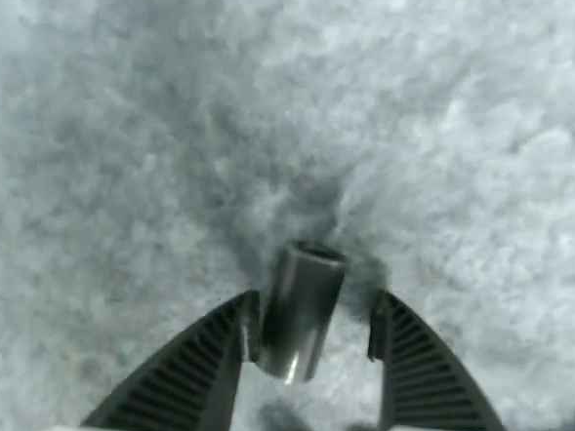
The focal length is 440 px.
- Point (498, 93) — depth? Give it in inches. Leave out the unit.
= 4.6
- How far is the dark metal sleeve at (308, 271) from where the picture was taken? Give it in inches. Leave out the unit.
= 4.6
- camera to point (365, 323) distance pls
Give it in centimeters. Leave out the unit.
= 12.8
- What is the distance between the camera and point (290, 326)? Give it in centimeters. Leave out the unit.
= 12.0
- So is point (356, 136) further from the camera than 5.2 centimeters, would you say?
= yes
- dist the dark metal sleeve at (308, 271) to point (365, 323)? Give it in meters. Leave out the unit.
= 0.026
